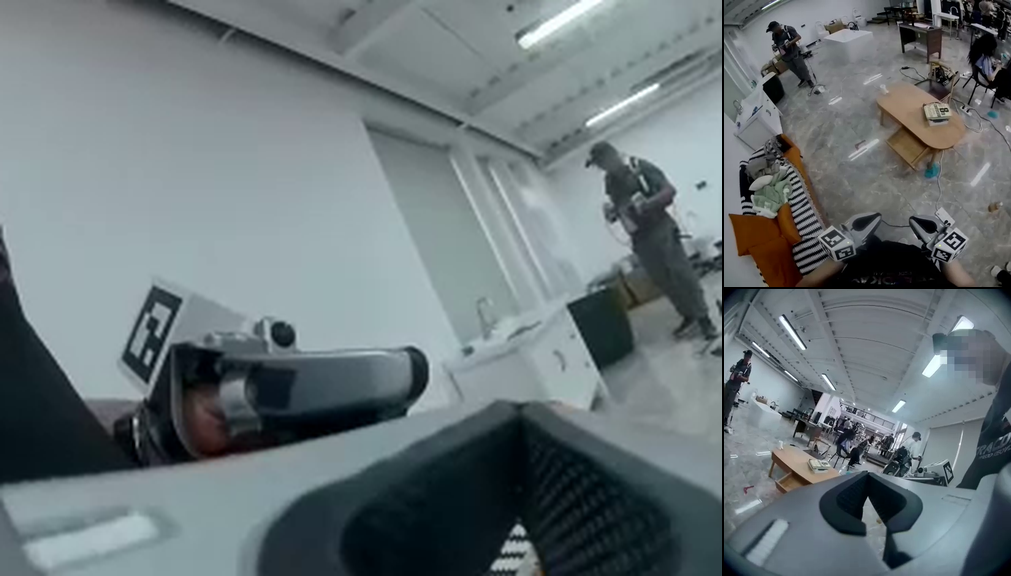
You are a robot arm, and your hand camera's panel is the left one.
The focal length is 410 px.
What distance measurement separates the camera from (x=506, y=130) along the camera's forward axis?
4.413 meters

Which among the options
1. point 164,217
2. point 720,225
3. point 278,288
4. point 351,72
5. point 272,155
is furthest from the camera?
point 720,225

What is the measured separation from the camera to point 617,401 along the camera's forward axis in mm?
2351

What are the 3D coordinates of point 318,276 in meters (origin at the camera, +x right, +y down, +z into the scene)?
(-0.188, -0.047, 1.935)

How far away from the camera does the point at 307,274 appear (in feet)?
6.204

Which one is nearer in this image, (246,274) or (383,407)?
(383,407)

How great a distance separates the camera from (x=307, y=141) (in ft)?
7.221

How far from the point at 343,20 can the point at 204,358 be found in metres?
2.663

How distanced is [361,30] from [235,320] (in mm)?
2467

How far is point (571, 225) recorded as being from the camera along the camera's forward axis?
4768 mm

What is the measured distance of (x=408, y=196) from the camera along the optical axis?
9.877 ft

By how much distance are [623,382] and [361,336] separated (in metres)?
1.988

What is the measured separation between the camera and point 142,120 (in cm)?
154.9

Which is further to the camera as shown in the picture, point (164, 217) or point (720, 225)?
point (720, 225)

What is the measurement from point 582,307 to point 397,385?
130.92 inches

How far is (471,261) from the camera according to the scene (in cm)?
331.8

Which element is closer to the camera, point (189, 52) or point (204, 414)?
point (204, 414)

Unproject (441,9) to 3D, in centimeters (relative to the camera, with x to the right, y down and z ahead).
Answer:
(42.3, -187.8, 236.6)

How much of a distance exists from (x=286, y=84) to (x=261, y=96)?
237 mm

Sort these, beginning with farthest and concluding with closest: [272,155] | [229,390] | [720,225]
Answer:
[720,225] > [272,155] > [229,390]

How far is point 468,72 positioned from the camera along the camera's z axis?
325.2 centimetres

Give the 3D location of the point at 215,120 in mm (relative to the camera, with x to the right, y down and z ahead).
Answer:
(-679, -707, 1808)

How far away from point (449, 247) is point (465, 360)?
1272 millimetres
